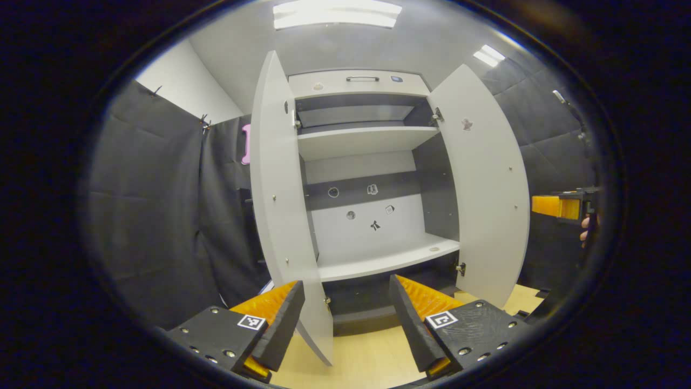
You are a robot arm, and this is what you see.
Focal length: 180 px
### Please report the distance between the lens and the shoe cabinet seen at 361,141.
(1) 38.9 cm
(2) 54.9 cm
2

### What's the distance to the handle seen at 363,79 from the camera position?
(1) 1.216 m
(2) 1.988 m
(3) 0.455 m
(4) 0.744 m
3

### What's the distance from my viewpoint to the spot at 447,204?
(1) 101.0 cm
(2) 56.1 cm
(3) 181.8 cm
2

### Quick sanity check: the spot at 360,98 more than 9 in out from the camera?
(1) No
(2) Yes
2

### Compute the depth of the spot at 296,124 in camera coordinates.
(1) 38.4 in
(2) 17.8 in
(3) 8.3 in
2

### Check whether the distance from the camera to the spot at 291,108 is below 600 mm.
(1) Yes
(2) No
1

